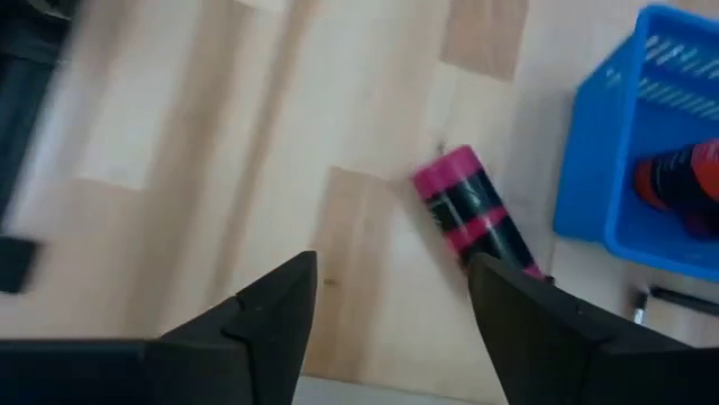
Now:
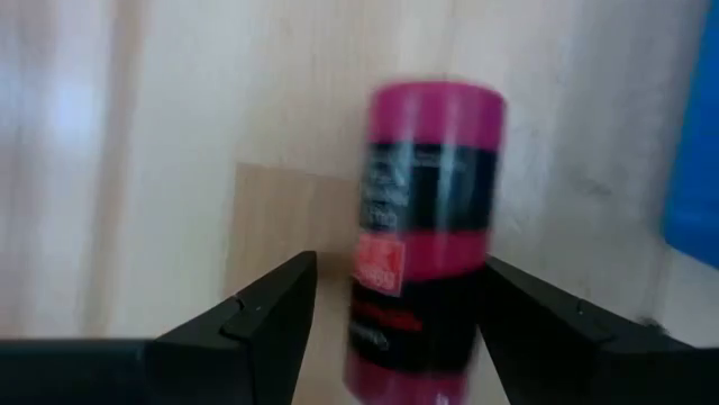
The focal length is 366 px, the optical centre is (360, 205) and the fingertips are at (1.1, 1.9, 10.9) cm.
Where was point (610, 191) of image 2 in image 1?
[530, 202]
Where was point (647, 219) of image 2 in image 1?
[546, 222]
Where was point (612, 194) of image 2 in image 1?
[531, 204]
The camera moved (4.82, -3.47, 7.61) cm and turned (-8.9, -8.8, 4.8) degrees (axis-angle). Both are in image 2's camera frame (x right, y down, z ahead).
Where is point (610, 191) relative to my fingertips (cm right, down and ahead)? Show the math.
Match in image 1: (530, 202)
Lens distortion: small
With the camera's turn undone = (530, 202) rotated by (8.9, 8.8, -4.8) degrees = (605, 123)
Shift in y = 123 − 191 = -68 px
Pixels from centre = 123 − 205 = -82 px
Depth = (focal length × move down − pixels from centre × move ahead) ÷ shift = (366 × (-3.47) − (-82) × 7.61) ÷ (-68) = (-1270.02 − (-624.02)) ÷ (-68) = -646 ÷ (-68) = 9.5 cm
Right of the camera = (x − centre x) × depth ÷ focal length = (610 − 360) × 9.5 ÷ 366 = 6.5 cm
Down from the camera = (y − centre y) × depth ÷ focal length = (191 − 205) × 9.5 ÷ 366 = -0.4 cm
Offset = (right, down, depth) − fingertips = (6.5, -0.4, 9.5) − (1.1, 1.9, 10.9) = (5.4, -2.3, -1.4) cm
Between the fingers? no
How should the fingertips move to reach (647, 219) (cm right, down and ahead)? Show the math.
Match in image 1: (546, 222)
Lens distortion: small
With the camera's turn undone = (546, 222) rotated by (8.9, 8.8, -4.8) degrees = (624, 144)
Shift in y = 144 − 219 = -75 px
Pixels from centre = 144 − 205 = -61 px
Depth = (focal length × move down − pixels from centre × move ahead) ÷ shift = (366 × (-3.47) − (-61) × 7.61) ÷ (-75) = (-1270.02 − (-464.21)) ÷ (-75) = -805.81 ÷ (-75) = 10.7 cm
Right of the camera = (x − centre x) × depth ÷ focal length = (647 − 360) × 10.7 ÷ 366 = 8.4 cm
Down from the camera = (y − centre y) × depth ÷ focal length = (219 − 205) × 10.7 ÷ 366 = 0.4 cm
Offset = (right, down, depth) − fingertips = (8.4, 0.4, 10.7) − (1.1, 1.9, 10.9) = (7.3, -1.5, -0.2) cm
Between the fingers? no
